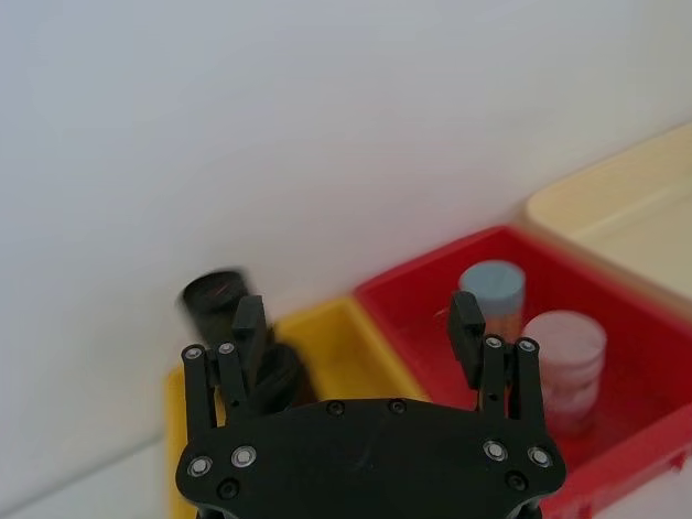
**Question:** How far back from the lens is point x=199, y=486?
A) 10 cm
B) 94 cm
C) 45 cm
D) 21 cm
**Answer:** A)

**Question:** How far back from the lens is point x=517, y=31?
A) 40 cm
B) 25 cm
**Answer:** A)

**Question:** How far back from the lens is point x=279, y=368?
A) 9 cm
B) 6 cm
C) 14 cm
D) 22 cm
**Answer:** D)

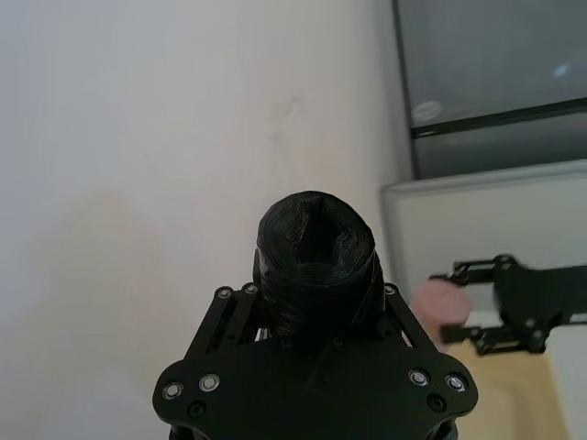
**Question:** How far back from the lens is point x=391, y=113?
A) 207 cm
B) 45 cm
C) 443 cm
D) 97 cm
**Answer:** D)

**Question:** How far back from the lens is point x=315, y=247?
A) 26 cm
B) 14 cm
**Answer:** B)

**Question:** How far back from the lens is point x=551, y=246?
A) 46 cm
B) 81 cm
C) 142 cm
**Answer:** B)

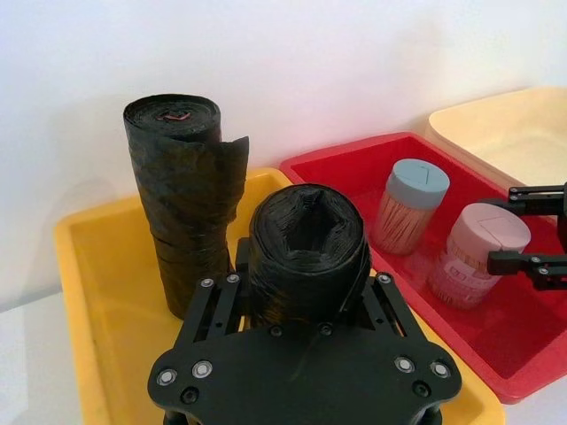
**Question:** How far back from the lens is point x=151, y=261?
A) 14 cm
B) 29 cm
**Answer:** B)

**Question:** How far back from the lens is point x=103, y=393?
A) 35 cm
B) 8 cm
C) 74 cm
D) 16 cm
**Answer:** D)

**Question:** How far back from the lens is point x=199, y=252?
A) 21 cm
B) 37 cm
**Answer:** A)

